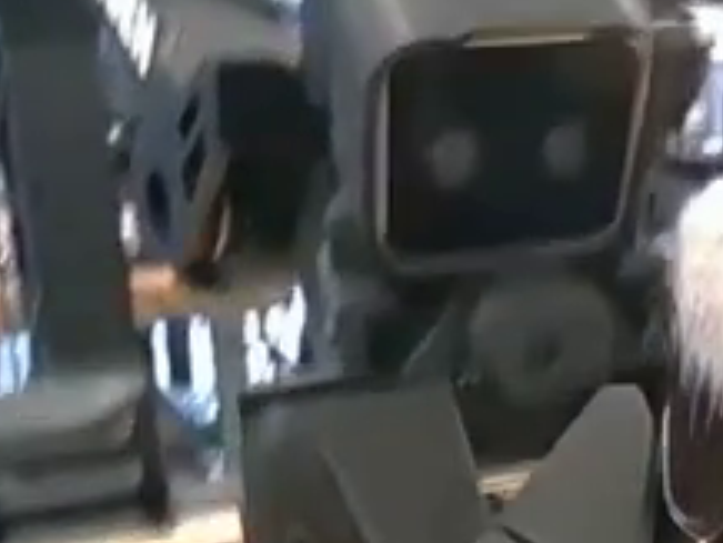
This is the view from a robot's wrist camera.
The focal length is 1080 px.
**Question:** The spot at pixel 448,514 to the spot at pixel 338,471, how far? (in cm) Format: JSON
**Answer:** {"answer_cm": 1.9}

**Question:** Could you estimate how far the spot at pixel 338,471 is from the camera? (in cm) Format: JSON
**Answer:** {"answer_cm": 17.5}

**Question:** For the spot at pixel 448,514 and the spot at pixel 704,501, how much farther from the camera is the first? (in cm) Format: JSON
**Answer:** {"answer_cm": 8.8}

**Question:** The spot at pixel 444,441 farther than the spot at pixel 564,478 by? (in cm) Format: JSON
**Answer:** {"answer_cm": 9.6}

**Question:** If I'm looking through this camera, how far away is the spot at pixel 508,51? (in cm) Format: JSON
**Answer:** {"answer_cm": 16.7}

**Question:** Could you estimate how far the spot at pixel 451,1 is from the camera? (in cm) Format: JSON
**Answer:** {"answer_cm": 16.9}

